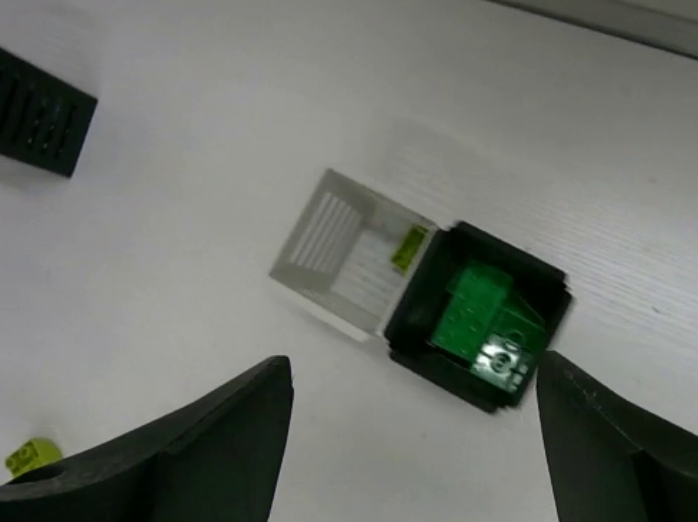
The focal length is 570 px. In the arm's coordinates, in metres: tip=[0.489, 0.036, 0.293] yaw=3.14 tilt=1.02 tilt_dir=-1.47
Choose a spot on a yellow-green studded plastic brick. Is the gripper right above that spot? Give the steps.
Yellow-green studded plastic brick: at (39, 452)
Going straight down, the gripper lands at: (485, 366)
Error right in the image ≈ -0.364 m
Error up in the image ≈ -0.064 m
Image right, in the arm's axes = (cos(yaw), sin(yaw)) = (cos(3.14), sin(3.14)) = (-1.000, 0.002)
Image up, in the arm's axes = (-sin(yaw), cos(yaw)) = (-0.002, -1.000)
Move = error right × image right + error up × image up = -0.364 × (-1.000, 0.002) + (-0.064) × (-0.002, -1.000) = (0.364, 0.063) m
Target = tip + move = (0.489, 0.036) + (0.364, 0.063) = (0.853, 0.099) m
Distance to move = √(0.364² + 0.063²) = 0.369 m
Lined up (within 0.02 m)? 0.369 ≥ 0.02, so no
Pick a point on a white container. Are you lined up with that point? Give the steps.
White container: at (337, 270)
Going straight down, the gripper lands at: (485, 366)
Error right in the image ≈ -0.111 m
Error up in the image ≈ 0.074 m
Image right, in the arm's axes = (cos(yaw), sin(yaw)) = (cos(3.14), sin(3.14)) = (-1.000, 0.002)
Image up, in the arm's axes = (-sin(yaw), cos(yaw)) = (-0.002, -1.000)
Move = error right × image right + error up × image up = -0.111 × (-1.000, 0.002) + 0.074 × (-0.002, -1.000) = (0.111, -0.074) m
Target = tip + move = (0.489, 0.036) + (0.111, -0.074) = (0.600, -0.038) m
Distance to move = √(0.111² + (-0.074)²) = 0.133 m
Lined up (within 0.02 m)? 0.133 ≥ 0.02, so no
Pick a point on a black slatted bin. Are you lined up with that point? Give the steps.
Black slatted bin: at (33, 117)
Going straight down, the gripper lands at: (485, 366)
Error right in the image ≈ -0.345 m
Error up in the image ≈ 0.198 m
Image right, in the arm's axes = (cos(yaw), sin(yaw)) = (cos(3.14), sin(3.14)) = (-1.000, 0.002)
Image up, in the arm's axes = (-sin(yaw), cos(yaw)) = (-0.002, -1.000)
Move = error right × image right + error up × image up = -0.345 × (-1.000, 0.002) + 0.198 × (-0.002, -1.000) = (0.345, -0.199) m
Target = tip + move = (0.489, 0.036) + (0.345, -0.199) = (0.834, -0.163) m
Distance to move = √(0.345² + (-0.199)²) = 0.398 m
Lined up (within 0.02 m)? 0.398 ≥ 0.02, so no
